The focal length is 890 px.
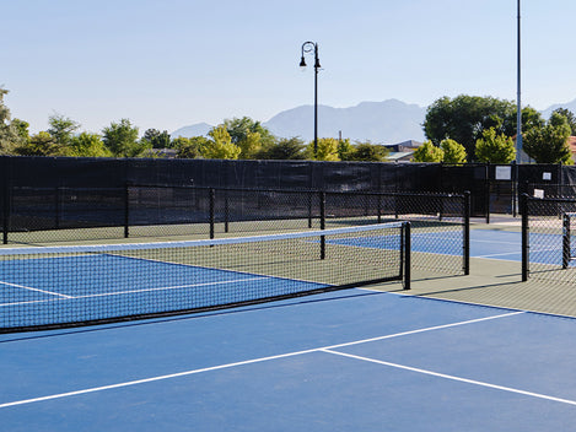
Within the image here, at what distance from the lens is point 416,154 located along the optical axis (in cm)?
7392

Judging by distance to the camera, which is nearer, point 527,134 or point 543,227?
point 543,227

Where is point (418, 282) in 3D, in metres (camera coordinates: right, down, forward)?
(2.02, 1.04, 13.67)

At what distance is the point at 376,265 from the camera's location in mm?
15972

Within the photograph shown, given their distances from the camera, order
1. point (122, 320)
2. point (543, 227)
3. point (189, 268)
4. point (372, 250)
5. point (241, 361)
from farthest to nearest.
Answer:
point (543, 227)
point (372, 250)
point (189, 268)
point (122, 320)
point (241, 361)

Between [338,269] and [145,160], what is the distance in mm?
12523

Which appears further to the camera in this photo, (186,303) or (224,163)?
(224,163)

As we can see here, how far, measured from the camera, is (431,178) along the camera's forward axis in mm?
34754

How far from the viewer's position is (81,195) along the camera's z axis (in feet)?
84.8

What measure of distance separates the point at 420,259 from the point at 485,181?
1543cm

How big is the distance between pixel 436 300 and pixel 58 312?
484cm

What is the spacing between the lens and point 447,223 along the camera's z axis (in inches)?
1086

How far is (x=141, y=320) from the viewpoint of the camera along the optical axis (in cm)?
1064

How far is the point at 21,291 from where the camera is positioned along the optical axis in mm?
13268

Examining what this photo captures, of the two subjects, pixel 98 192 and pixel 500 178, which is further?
pixel 500 178

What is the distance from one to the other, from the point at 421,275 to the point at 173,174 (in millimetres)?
14366

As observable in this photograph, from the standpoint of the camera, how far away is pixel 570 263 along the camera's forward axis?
16086mm

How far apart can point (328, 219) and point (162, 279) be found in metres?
16.5

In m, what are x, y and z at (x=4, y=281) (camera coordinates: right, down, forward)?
(-4.33, 1.01, 14.41)

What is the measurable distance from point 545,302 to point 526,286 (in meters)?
1.57

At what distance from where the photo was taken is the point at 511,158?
67143 mm

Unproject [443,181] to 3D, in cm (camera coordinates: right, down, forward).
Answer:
(610, -137, 3445)

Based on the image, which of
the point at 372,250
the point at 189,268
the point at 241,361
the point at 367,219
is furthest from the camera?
the point at 367,219
